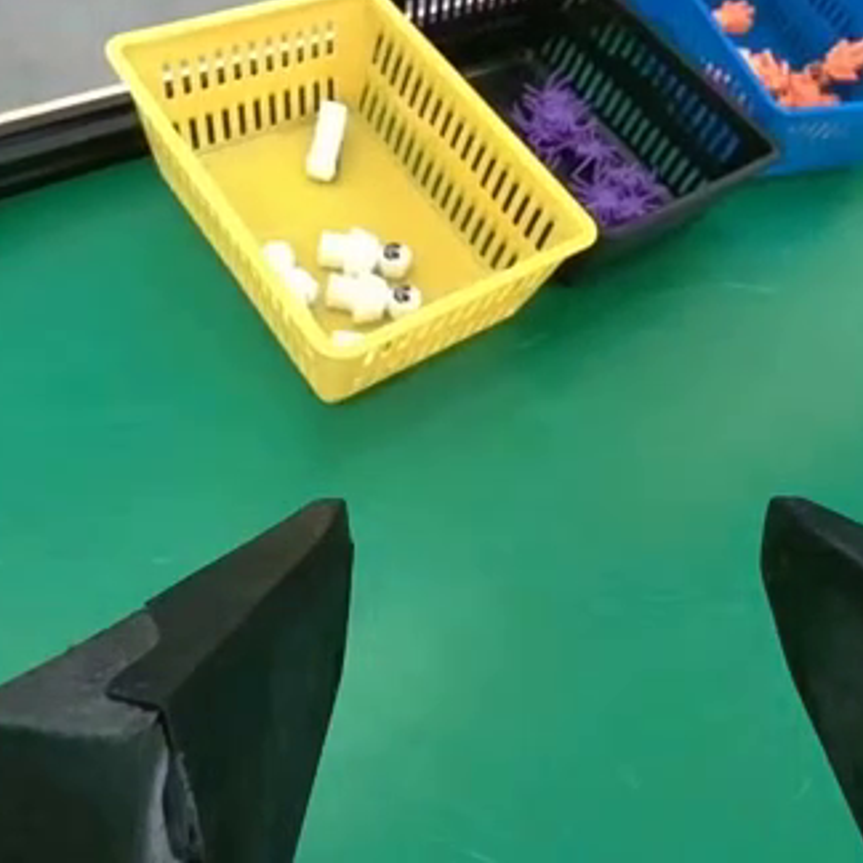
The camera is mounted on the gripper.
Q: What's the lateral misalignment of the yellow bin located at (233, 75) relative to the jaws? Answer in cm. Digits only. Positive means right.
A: -10.4
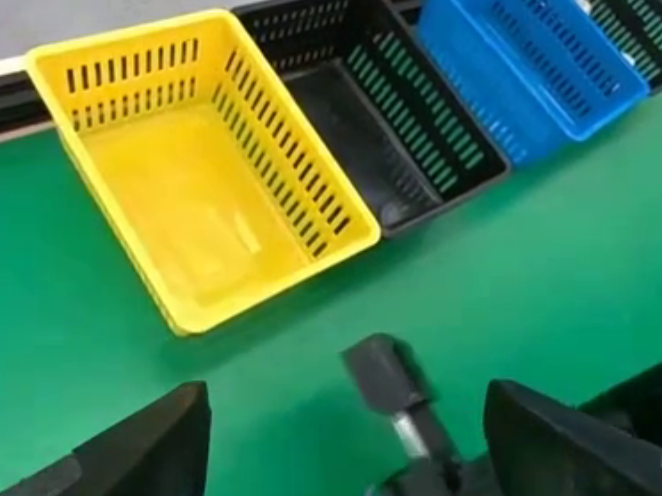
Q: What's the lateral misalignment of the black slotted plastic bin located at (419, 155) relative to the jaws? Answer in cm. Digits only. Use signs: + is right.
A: 6.9
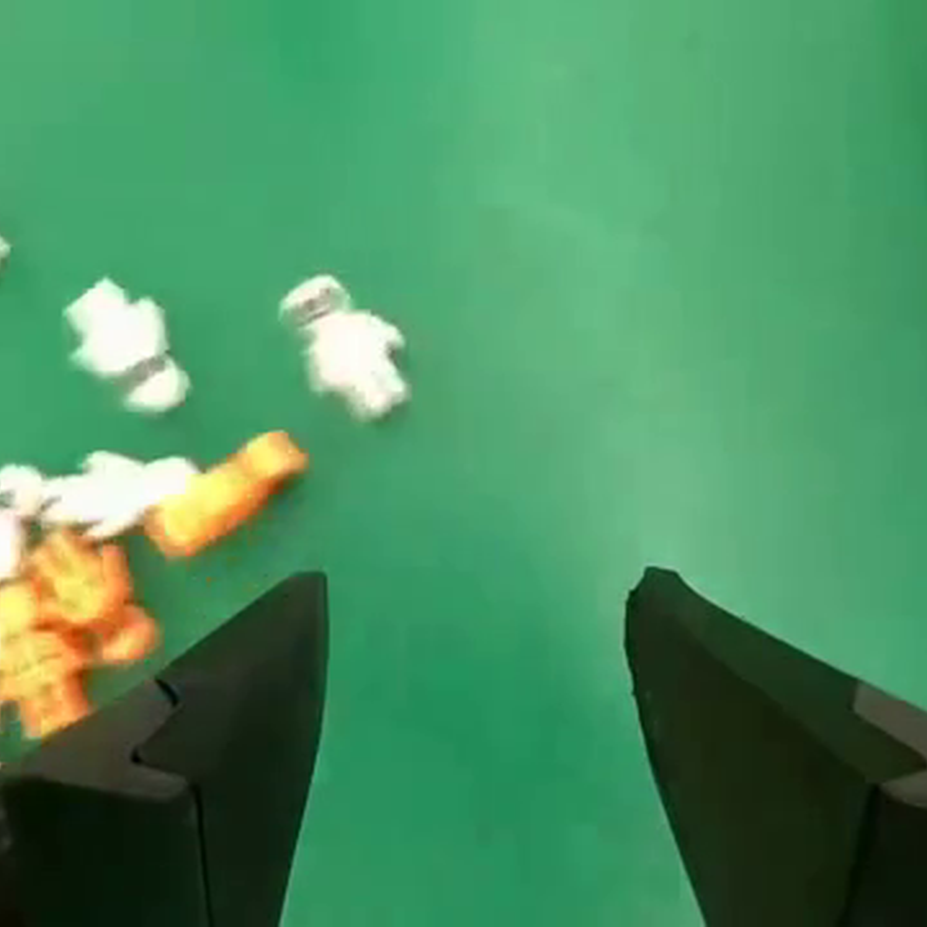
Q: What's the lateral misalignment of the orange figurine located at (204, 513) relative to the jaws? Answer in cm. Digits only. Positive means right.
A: -5.2
